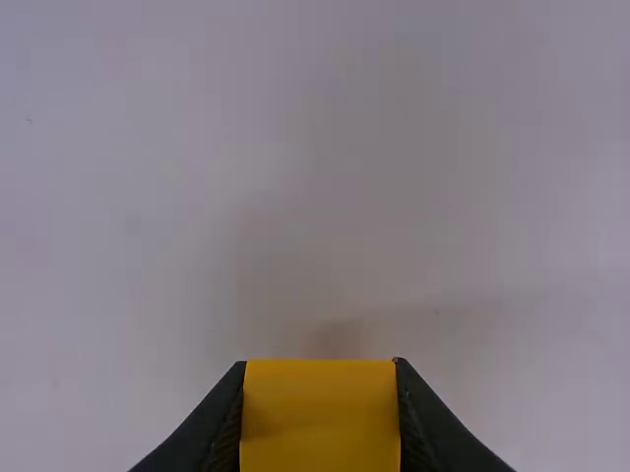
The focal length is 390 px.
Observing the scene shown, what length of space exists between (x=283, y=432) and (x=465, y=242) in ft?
0.208

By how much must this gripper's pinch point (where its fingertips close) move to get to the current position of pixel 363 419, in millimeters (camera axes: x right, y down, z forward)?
(9, 2, -16)

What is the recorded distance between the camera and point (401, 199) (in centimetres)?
9.7

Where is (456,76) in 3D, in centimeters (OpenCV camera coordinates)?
(3.2, -3.8, 8.8)

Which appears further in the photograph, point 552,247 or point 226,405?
point 552,247

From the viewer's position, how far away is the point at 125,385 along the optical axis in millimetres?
118

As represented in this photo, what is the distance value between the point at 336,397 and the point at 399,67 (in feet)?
0.243

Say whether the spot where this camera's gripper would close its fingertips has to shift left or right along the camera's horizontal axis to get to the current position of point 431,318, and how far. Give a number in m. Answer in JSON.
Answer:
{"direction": "right", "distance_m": 0.031}

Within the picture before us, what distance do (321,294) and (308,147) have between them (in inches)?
1.56

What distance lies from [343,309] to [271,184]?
39 millimetres

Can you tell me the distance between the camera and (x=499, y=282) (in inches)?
4.06

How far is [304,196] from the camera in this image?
0.098 meters

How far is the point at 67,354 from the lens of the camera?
11.6 centimetres

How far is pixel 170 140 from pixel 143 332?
57mm

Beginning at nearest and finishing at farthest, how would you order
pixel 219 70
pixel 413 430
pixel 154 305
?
pixel 413 430 → pixel 219 70 → pixel 154 305

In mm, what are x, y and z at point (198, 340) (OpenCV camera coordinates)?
(-34, 29, 112)

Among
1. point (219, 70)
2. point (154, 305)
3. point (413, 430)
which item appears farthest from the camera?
point (154, 305)

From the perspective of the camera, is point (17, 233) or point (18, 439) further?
point (18, 439)

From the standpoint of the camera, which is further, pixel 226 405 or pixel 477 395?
pixel 477 395

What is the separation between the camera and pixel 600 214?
0.096 meters

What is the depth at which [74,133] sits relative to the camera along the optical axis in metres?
0.095

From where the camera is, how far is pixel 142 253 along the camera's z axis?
0.104 meters

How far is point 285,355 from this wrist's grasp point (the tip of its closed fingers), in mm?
20

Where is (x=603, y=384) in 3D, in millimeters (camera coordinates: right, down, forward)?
(84, 42, 112)

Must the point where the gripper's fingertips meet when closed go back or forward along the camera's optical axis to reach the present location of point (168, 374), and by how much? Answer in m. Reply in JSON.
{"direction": "forward", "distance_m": 0.021}

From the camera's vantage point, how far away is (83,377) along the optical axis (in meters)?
0.118
